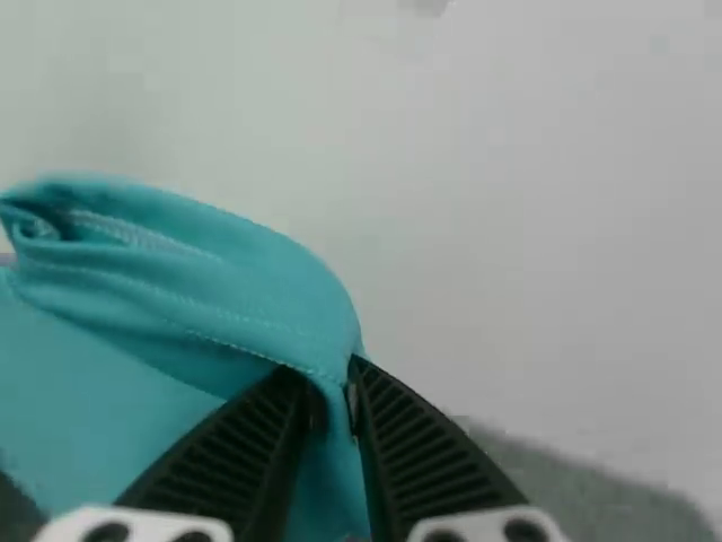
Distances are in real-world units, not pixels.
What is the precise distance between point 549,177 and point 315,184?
184 mm

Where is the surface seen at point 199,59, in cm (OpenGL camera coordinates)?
(-13.4, 16.5, -39.7)

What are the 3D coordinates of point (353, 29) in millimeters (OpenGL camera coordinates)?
(-14, 184, -389)

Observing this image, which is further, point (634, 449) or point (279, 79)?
point (634, 449)

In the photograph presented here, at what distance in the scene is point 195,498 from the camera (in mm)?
82

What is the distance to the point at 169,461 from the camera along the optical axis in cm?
8.7

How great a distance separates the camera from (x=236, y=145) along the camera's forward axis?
1.317 feet

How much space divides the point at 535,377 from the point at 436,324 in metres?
0.101

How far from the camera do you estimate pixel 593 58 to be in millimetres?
376

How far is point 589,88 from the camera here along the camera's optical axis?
0.380 meters

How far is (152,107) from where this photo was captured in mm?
402

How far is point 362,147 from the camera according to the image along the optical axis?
0.398 metres

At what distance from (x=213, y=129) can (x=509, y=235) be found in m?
0.249

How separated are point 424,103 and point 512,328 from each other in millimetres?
199

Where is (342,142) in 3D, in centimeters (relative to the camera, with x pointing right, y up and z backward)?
(-2.3, 10.1, -39.8)

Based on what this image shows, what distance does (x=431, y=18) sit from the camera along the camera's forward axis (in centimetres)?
38.5

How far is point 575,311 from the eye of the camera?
1.389 feet

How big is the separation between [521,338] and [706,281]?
149 mm

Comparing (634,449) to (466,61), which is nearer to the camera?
(466,61)

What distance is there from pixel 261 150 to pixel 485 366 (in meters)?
0.264
